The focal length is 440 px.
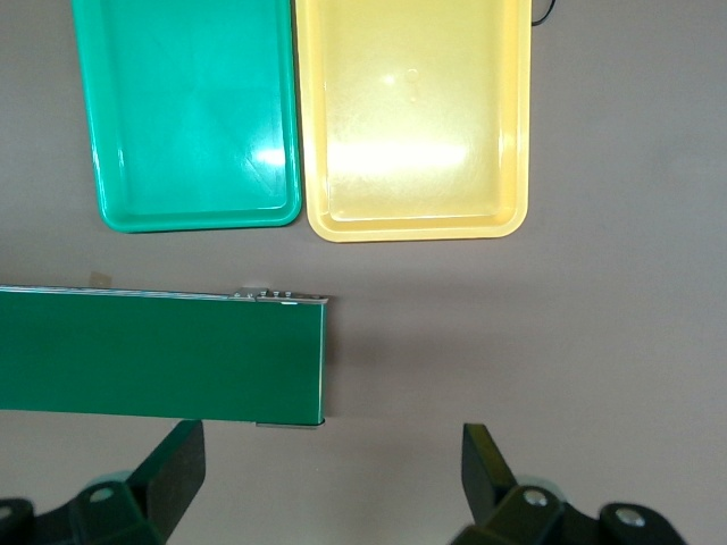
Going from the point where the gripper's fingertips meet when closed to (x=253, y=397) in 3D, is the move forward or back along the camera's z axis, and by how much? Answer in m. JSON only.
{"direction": "forward", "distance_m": 0.361}

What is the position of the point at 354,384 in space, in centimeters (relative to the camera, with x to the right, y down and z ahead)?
(-1.5, 14.8, 59.2)

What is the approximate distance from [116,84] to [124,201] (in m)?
0.14

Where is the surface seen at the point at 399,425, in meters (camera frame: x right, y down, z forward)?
(0.045, 0.206, 0.599)

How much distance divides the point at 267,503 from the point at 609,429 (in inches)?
19.16

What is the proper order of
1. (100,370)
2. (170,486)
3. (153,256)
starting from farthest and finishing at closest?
(153,256) → (100,370) → (170,486)

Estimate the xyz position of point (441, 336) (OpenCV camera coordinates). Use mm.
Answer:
(98, 82, 579)

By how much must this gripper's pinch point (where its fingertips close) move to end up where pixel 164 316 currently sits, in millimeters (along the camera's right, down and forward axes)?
(-225, -11, 347)

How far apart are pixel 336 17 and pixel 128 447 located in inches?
25.01

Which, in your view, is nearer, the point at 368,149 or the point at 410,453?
the point at 368,149

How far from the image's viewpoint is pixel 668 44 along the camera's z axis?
0.52 m

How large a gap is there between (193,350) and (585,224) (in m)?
0.51

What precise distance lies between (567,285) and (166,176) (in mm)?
532

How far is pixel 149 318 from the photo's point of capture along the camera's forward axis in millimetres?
511

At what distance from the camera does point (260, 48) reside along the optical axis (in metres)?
0.53

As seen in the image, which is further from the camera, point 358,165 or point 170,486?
point 358,165

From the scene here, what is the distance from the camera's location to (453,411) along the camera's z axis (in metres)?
0.59

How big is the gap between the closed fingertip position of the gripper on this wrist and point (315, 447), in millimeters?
483

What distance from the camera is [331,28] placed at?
1.720ft

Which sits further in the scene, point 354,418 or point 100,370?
point 354,418

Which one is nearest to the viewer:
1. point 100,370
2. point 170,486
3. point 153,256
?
point 170,486

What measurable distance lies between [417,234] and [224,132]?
10.71 inches

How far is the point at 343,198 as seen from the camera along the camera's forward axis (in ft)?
1.82

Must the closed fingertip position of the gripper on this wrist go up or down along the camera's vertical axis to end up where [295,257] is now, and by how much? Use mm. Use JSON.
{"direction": "up", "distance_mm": 82}

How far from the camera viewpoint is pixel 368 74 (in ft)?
1.74

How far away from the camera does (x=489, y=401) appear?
1.938 ft

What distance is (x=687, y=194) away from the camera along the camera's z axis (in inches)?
21.38
